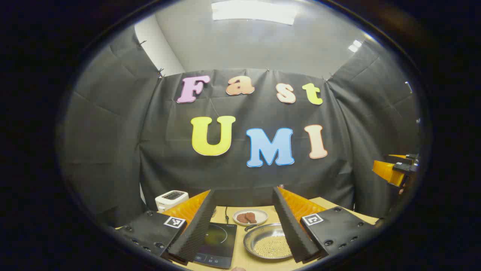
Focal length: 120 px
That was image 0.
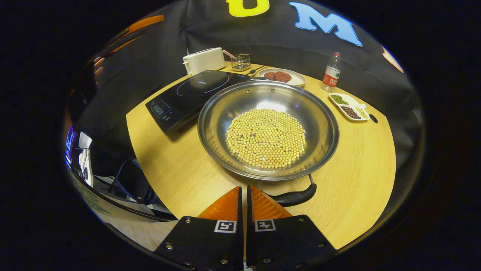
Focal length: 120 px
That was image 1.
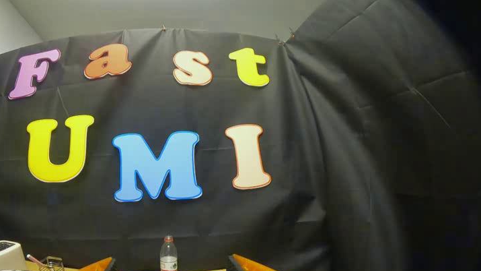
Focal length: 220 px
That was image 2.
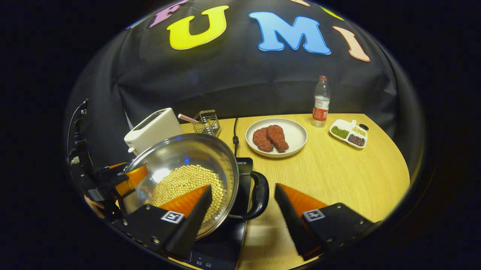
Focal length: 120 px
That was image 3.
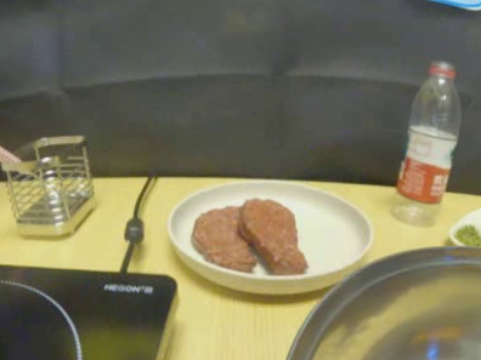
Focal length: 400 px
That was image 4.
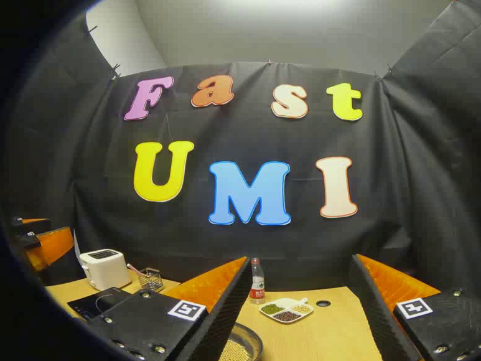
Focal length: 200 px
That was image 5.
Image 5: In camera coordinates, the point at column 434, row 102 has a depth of 42.1 cm.
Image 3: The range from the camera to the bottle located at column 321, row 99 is 34.3 cm.
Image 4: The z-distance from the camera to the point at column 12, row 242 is 40.5 cm.
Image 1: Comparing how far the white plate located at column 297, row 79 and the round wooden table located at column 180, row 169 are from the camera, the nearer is the round wooden table.
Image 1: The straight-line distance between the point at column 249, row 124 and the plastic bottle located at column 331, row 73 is 42.4 cm.
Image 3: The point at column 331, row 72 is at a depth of 34.4 cm.
